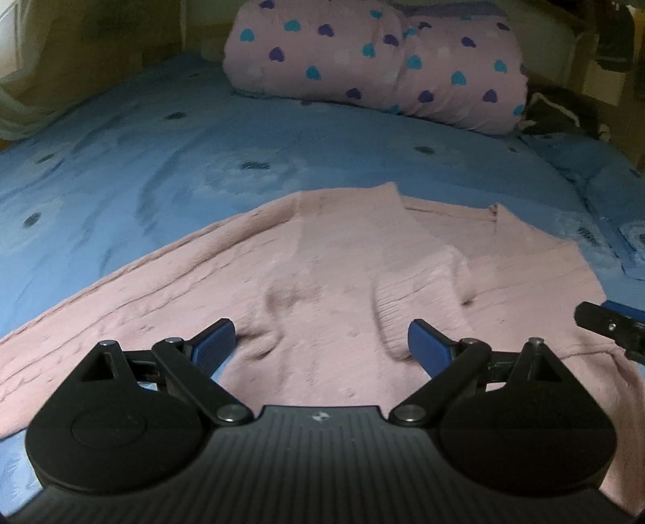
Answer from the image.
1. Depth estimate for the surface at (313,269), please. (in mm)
268
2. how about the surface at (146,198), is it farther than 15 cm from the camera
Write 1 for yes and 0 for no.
1
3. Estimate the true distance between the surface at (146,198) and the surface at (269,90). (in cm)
54.3
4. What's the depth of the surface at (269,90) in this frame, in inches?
28.9
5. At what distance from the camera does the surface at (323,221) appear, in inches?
12.8
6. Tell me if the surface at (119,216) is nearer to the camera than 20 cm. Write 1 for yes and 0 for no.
0
